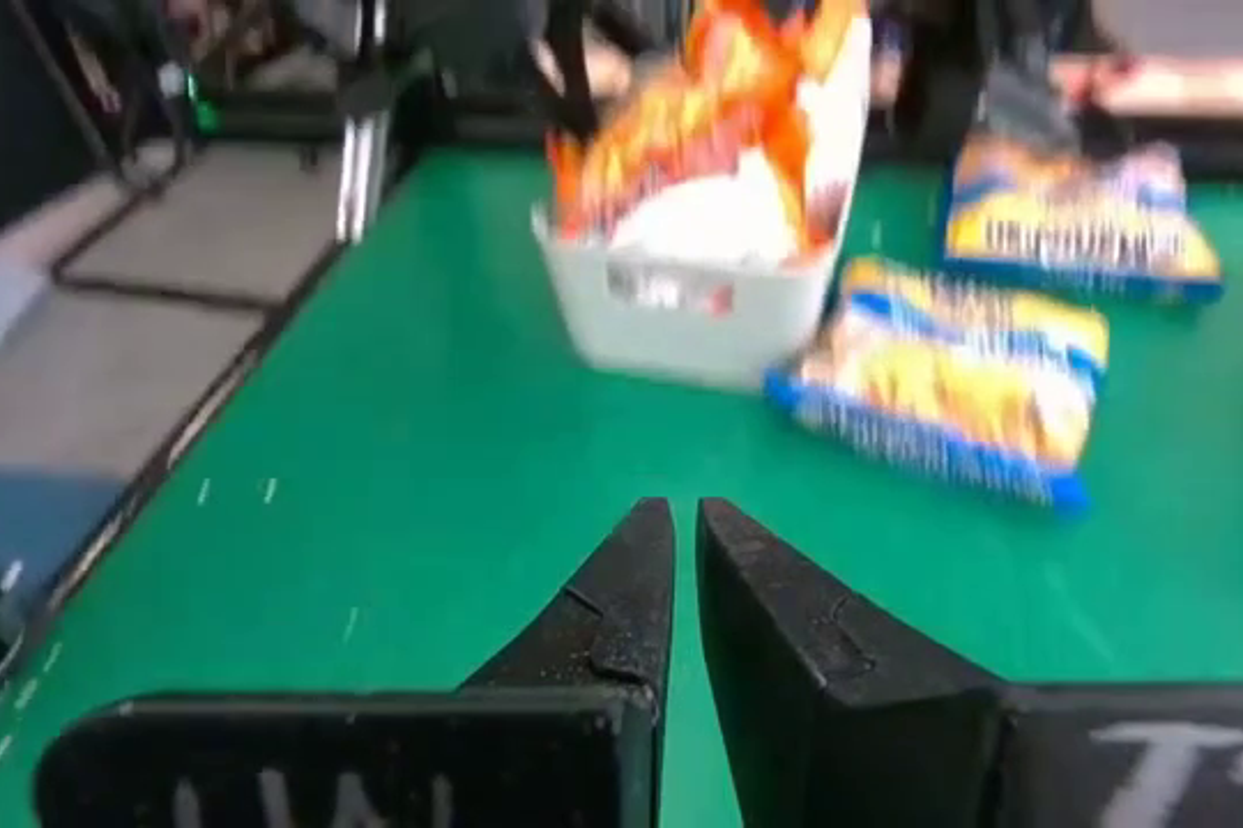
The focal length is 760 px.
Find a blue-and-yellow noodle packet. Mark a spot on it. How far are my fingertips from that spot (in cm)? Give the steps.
Where the fingertips would meet: pixel (700, 542), depth ≈ 10.9 cm
Blue-and-yellow noodle packet: pixel (949, 369), depth ≈ 32.1 cm
Ahead = object depth - fingertip depth = 32.1 - 10.9 = 21.2 cm
Right of the fingertips ≈ 12.7 cm
Down from the fingertips ≈ -3.8 cm
Distance = sqrt(ahead^2 + right^2 + down^2) = sqrt(21.2^2 + 12.7^2 + (-3.8)^2) = 25.0 cm
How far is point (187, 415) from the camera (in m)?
0.386
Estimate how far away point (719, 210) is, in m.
0.330
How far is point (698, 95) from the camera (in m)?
0.338
